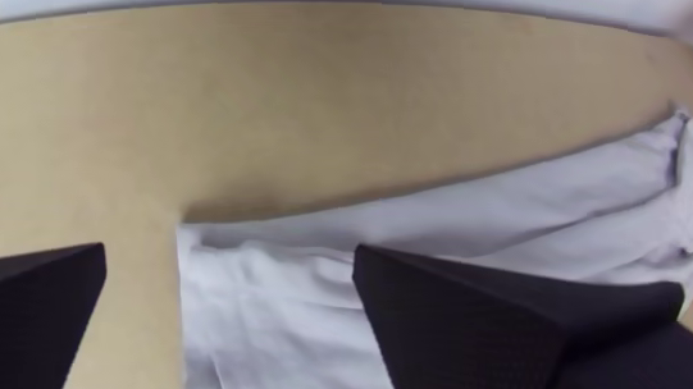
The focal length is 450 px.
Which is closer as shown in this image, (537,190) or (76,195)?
(76,195)

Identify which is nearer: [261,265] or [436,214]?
[261,265]

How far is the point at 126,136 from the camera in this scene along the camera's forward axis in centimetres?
22.1

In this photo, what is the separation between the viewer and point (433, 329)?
0.264 ft

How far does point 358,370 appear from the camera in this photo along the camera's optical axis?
23.0cm

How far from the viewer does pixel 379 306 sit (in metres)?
0.100

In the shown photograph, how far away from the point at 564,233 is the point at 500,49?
0.162 metres

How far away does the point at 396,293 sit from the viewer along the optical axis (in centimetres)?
9.3

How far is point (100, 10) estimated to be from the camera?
0.247 metres

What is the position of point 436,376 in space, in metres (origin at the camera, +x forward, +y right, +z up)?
(0.079, 0.019, -0.035)

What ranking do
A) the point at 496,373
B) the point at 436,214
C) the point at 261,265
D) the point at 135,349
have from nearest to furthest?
the point at 496,373 < the point at 135,349 < the point at 261,265 < the point at 436,214

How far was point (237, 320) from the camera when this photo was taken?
8.54 inches

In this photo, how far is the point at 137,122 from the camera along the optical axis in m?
0.225

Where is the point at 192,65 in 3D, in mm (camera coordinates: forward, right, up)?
(248, -91, 78)

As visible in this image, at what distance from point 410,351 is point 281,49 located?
0.231 m

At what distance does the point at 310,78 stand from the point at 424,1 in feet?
0.544

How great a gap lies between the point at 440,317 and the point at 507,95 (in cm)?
30.3

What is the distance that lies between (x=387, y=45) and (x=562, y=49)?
0.719ft

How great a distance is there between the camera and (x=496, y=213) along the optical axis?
293 millimetres

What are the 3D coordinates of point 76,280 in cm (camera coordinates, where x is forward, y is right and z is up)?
(8.2, -5.7, -2.1)

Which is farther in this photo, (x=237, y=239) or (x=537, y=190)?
(x=537, y=190)

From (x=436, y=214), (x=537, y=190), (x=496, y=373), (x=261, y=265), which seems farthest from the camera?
(x=537, y=190)

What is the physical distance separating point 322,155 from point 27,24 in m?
0.208
